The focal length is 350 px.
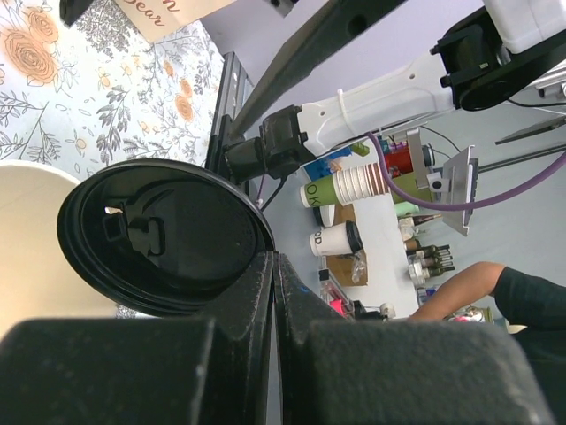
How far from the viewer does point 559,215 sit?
7.655 feet

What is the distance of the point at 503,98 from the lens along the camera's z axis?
0.41 meters

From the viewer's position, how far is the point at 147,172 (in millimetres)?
141

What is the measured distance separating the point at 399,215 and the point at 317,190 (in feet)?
6.75

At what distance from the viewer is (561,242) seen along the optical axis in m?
2.29

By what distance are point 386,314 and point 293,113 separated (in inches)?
33.09

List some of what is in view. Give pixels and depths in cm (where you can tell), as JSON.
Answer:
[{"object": "lid", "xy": [164, 235], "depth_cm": 16.1}, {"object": "cup", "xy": [26, 230]}]

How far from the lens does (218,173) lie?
1.731ft

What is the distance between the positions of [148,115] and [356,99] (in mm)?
266

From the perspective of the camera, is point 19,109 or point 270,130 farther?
point 270,130

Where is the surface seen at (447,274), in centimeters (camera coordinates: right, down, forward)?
(123.6, 42.1, 249.3)

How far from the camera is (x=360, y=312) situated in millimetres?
1114

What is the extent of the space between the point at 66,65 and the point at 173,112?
0.522 feet

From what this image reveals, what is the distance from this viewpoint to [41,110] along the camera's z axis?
28.3 cm

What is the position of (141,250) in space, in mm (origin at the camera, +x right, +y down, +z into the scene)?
(-64, 16, 165)

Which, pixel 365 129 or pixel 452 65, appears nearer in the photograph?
pixel 452 65

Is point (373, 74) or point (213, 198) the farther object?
point (373, 74)

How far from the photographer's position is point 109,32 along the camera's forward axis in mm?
384
